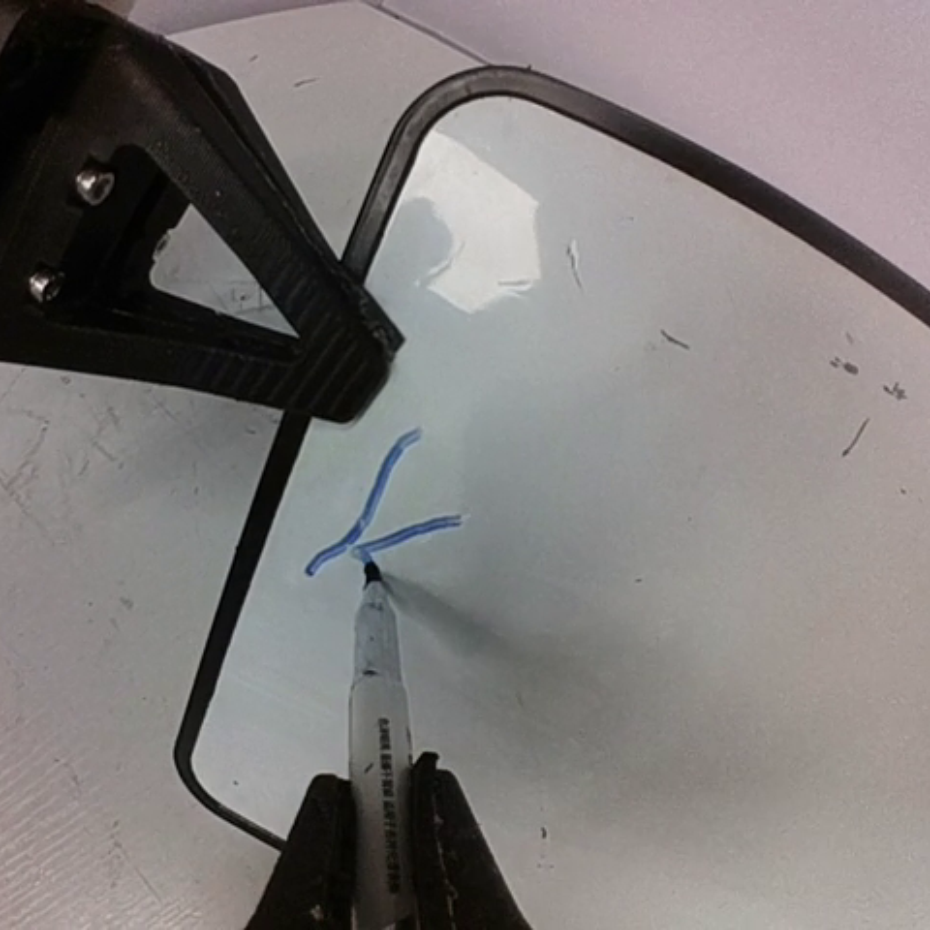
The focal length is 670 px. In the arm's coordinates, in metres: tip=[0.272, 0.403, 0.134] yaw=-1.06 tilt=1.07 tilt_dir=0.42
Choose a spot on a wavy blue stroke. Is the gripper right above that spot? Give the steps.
Wavy blue stroke: at (413, 436)
Going straight down, the gripper lands at: (393, 804)
Gap right in the picture ≈ 0.003 m
Gap up in the picture ≈ 0.063 m
Picture right, in the arm's axes = (cos(yaw), sin(yaw)) = (cos(-1.06), sin(-1.06)) = (0.489, -0.872)
Picture up, in the arm's axes = (-sin(yaw), cos(yaw)) = (0.872, 0.489)
Move = gap right × picture right + gap up × picture up = 0.003 × (0.489, -0.872) + 0.063 × (0.872, 0.489) = (0.056, 0.028) m
Goal = tip + move = (0.272, 0.403) + (0.056, 0.028) = (0.328, 0.431) m
Length of the move = √(0.056² + 0.028²) = 0.063 m
Lined up (within 0.02 m)? 0.063 ≥ 0.02, so no
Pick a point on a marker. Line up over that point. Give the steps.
Marker: at (378, 692)
Going straight down, the gripper lands at: (393, 804)
Gap right in the picture ≈ -0.002 m
Gap up in the picture ≈ 0.017 m
Picture right, in the arm's axes = (cos(yaw), sin(yaw)) = (cos(-1.06), sin(-1.06)) = (0.489, -0.872)
Picture up, in the arm's axes = (-sin(yaw), cos(yaw)) = (0.872, 0.489)
Move = gap right × picture right + gap up × picture up = -0.002 × (0.489, -0.872) + 0.017 × (0.872, 0.489) = (0.014, 0.010) m
Goal = tip + move = (0.272, 0.403) + (0.014, 0.010) = (0.286, 0.413) m
Length of the move = √(0.014² + 0.010²) = 0.017 m
Lined up before the move (within 0.02 m)? 0.017 < 0.02, so yes
